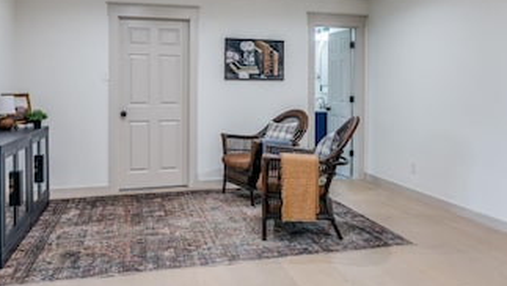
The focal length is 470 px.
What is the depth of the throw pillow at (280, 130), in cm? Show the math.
Opposite edges: (266, 129), (297, 131)
Real size ≈ 34.8 cm
Apparent size = √((297 − 266)² + (131 − 129)²) = 31 px
Depth = focal length × real size ÷ apparent size = 470 × 34.8 ÷ 31 = 527.6 cm
